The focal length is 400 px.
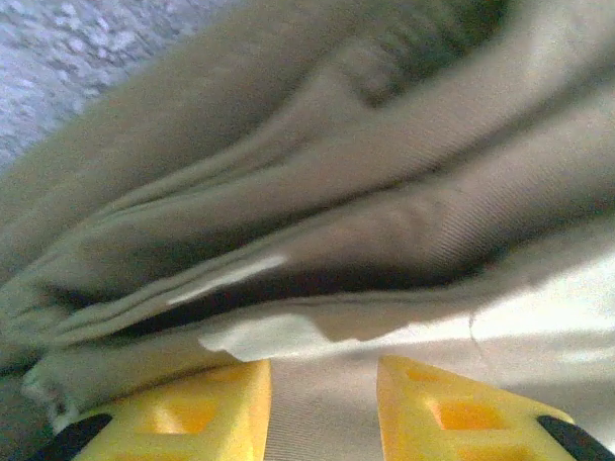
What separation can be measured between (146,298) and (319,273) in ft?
0.115

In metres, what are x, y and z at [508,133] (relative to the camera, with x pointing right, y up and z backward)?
(0.046, 0.022, -0.088)

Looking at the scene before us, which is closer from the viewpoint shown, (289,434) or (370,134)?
(370,134)

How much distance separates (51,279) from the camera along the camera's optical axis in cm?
7.1

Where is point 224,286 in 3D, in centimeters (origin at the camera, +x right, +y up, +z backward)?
(-1.7, -1.1, -8.0)

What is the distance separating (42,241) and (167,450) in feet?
0.138

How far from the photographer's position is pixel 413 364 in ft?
0.271

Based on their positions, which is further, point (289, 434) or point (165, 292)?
point (289, 434)

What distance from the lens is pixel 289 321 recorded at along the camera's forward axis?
8.3 centimetres

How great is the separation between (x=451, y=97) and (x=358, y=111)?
0.020m

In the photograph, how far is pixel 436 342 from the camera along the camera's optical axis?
103mm

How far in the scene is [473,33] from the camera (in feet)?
0.267

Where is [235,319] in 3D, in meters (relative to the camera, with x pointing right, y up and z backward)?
(-0.015, -0.018, -0.080)

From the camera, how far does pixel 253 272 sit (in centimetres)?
8.0

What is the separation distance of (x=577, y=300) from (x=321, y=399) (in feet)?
0.253

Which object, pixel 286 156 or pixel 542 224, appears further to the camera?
pixel 542 224

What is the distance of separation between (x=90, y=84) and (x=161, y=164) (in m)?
0.017

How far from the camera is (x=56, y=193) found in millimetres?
68

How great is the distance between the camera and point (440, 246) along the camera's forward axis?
0.302ft

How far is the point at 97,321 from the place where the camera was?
0.241 feet

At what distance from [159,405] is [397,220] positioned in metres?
0.058
